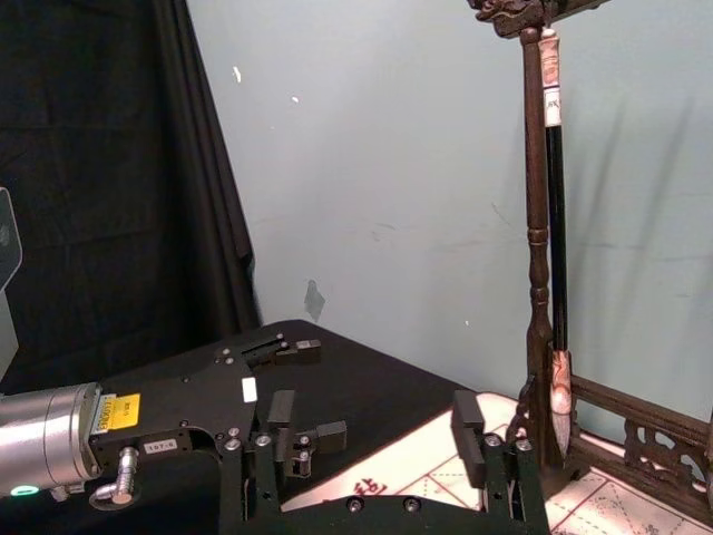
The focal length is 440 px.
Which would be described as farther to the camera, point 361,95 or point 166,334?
point 166,334

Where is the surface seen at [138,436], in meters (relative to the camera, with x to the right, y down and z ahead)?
(-0.127, 0.100, 0.257)

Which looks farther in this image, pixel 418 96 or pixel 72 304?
pixel 72 304

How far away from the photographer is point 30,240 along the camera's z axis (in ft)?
2.432

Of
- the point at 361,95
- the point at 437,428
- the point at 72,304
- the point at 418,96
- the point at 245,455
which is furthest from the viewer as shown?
the point at 72,304

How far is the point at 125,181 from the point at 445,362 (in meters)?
0.684

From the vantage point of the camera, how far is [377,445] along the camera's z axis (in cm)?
42.6

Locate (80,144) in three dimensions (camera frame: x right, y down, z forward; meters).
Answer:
(-0.488, -0.221, 0.778)

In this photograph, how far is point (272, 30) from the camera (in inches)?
26.76

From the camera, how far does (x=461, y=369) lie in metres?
0.527

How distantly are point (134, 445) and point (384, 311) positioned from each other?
1.339 ft

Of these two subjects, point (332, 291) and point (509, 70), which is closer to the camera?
point (509, 70)

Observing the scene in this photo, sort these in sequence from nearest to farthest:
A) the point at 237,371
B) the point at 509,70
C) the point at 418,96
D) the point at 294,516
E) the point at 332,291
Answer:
1. the point at 294,516
2. the point at 237,371
3. the point at 509,70
4. the point at 418,96
5. the point at 332,291

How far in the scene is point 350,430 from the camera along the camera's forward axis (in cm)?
45.5

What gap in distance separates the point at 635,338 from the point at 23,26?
95.9 cm

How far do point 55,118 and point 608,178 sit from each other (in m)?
0.844

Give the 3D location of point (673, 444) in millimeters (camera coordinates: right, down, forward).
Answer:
(185, 102, 251)

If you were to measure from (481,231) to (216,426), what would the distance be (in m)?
0.322

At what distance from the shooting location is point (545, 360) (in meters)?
0.299

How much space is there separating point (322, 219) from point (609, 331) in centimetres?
44.1

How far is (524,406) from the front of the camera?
1.008 feet

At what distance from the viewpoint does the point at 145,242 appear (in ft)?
2.856

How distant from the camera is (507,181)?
0.422 m
